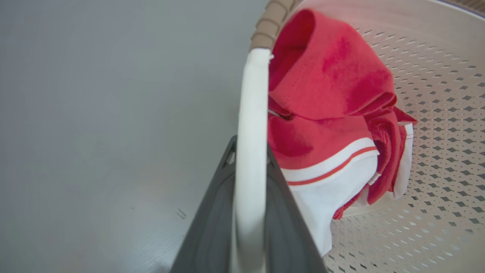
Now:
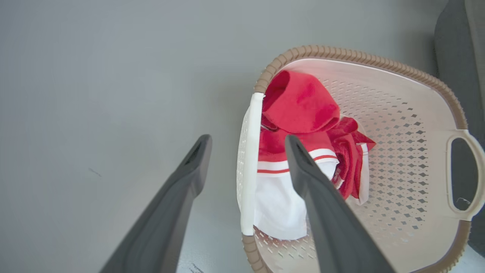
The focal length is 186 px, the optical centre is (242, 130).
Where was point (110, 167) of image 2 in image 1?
[113, 112]
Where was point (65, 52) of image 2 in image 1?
[72, 23]
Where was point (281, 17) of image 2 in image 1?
out of view
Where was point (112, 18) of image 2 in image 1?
out of view
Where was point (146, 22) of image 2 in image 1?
out of view
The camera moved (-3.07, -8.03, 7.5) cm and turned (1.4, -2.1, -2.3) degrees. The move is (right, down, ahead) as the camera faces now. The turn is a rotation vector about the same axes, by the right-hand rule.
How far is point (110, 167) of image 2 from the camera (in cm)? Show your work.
In image 1: (113, 112)
Lens distortion: small
Corrected for the turn = (113, 112) rotated by (-1.4, 2.1, 2.3) degrees = (124, 112)
Shift in y = 112 - 167 = -55 px
Pixels from centre = 112 - 130 = -18 px
Depth = (focal length * move down - pixels from centre * move ahead) / shift = (186 * (-8.03) - (-18) * 7.5) / (-55) = (-1493.58 - (-135)) / (-55) = -1358.58 / (-55) = 24.7 cm
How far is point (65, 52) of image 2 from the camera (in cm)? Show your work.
In image 1: (72, 23)
Lens distortion: too large to triangulate
Estimated depth ~ 23.9 cm
